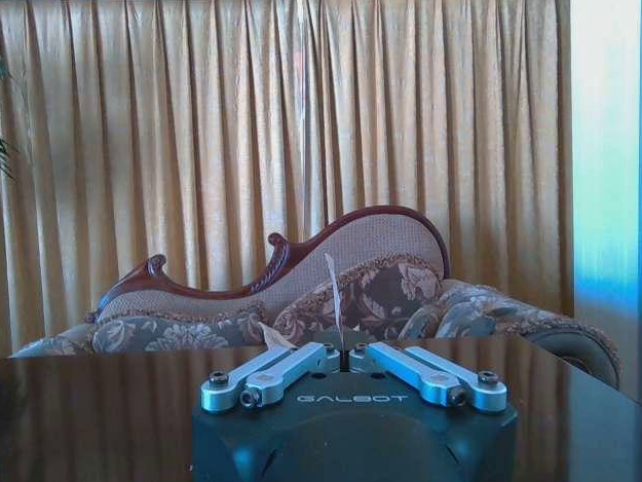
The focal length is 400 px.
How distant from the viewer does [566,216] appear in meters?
2.440

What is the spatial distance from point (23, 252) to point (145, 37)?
1455 millimetres

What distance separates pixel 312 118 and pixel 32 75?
1.636 meters

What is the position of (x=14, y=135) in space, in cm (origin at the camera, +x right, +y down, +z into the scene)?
(-177.9, -61.6, 231.0)

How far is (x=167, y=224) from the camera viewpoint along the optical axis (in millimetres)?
2379

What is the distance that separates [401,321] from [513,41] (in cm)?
196.2

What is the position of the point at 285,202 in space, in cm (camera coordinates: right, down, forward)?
(-21.1, -22.4, 237.2)

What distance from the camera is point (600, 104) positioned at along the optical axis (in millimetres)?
1860

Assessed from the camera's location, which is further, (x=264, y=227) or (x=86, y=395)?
(x=264, y=227)

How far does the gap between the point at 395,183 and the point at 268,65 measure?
3.381 feet

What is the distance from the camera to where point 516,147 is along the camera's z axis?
8.155ft

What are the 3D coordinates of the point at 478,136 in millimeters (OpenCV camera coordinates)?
(973, -649, 2487)

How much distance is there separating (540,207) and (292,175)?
5.069 feet

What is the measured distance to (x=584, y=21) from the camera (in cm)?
194.9

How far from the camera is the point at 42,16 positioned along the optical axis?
90.29 inches

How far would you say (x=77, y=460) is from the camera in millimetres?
382

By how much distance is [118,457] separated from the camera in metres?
0.385

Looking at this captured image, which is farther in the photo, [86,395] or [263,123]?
[263,123]

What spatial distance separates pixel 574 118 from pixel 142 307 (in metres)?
2.298

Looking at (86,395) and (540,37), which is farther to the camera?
(540,37)

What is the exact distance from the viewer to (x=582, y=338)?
104.2cm
